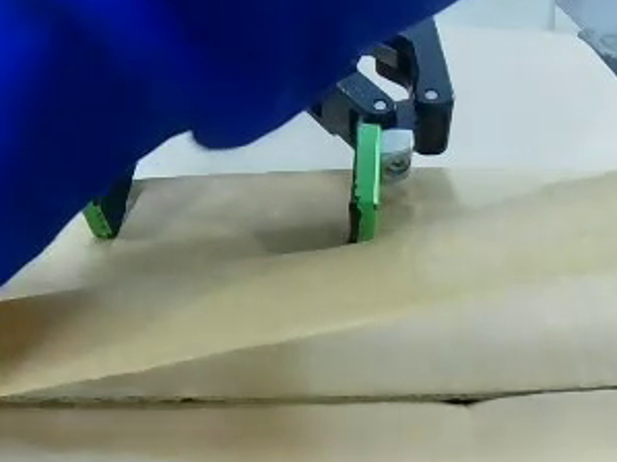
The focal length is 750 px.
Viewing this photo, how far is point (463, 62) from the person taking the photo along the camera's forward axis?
0.670 m

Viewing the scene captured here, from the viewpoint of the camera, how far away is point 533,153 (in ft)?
1.729

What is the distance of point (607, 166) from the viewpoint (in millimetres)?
511

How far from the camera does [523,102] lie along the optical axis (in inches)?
23.67

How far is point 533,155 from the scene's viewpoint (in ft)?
1.717

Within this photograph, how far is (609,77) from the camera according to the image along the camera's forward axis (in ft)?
2.141

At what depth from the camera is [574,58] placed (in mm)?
691
